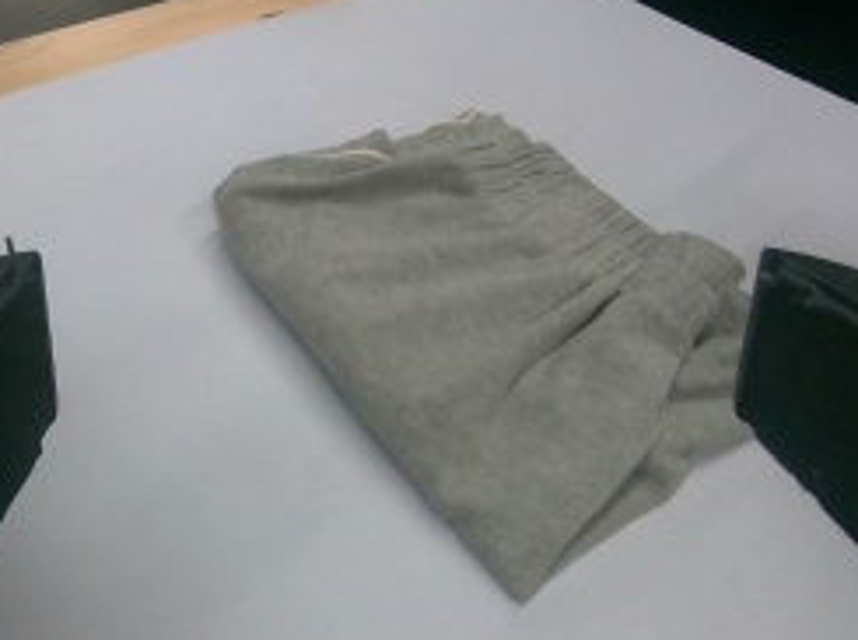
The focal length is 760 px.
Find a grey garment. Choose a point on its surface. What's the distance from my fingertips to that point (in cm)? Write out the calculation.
Where the fingertips would meet: at (390, 281), depth ≈ 11.4 cm
Grey garment: at (520, 326), depth ≈ 32.1 cm
Ahead = object depth − fingertip depth = 32.1 − 11.4 = 20.7 cm
Right of the fingertips ≈ 7.3 cm
Down from the fingertips ≈ 3.3 cm
Straight-line distance = √(ahead² + right² + down²) = √(20.7² + 7.3² + 3.3²) = 22.2 cm
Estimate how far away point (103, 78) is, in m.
0.487
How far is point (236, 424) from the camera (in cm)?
30.6
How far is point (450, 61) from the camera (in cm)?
53.4
